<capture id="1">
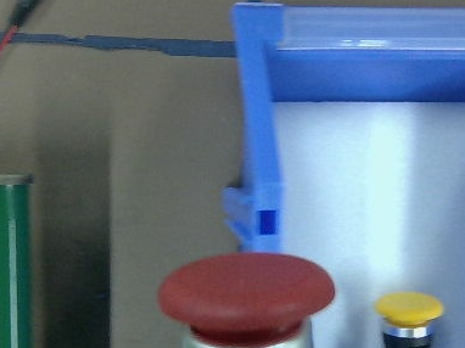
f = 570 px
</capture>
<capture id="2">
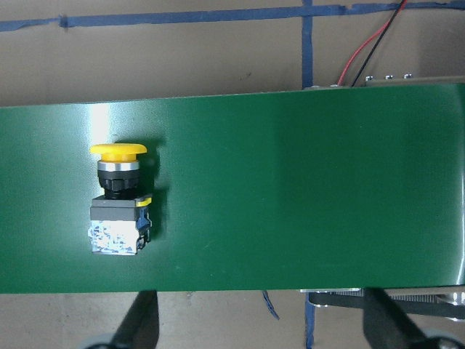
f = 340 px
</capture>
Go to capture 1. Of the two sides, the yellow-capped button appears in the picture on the right.
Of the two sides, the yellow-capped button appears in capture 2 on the left.
